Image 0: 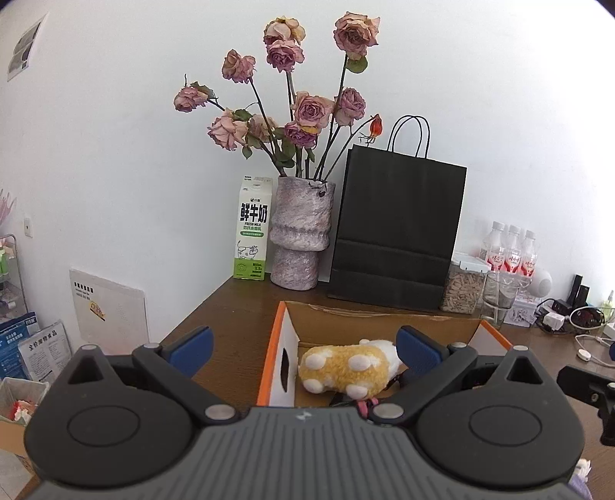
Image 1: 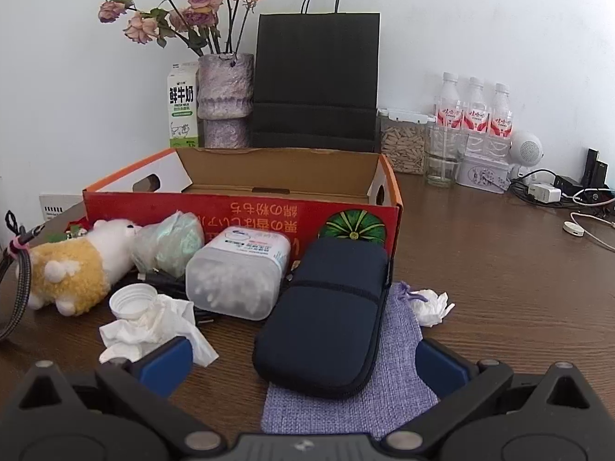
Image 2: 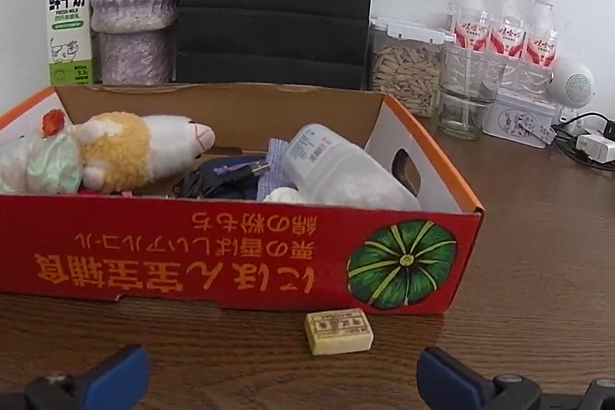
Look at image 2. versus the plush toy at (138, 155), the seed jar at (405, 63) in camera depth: farther
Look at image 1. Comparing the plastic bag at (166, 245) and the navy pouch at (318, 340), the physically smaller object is the plastic bag.
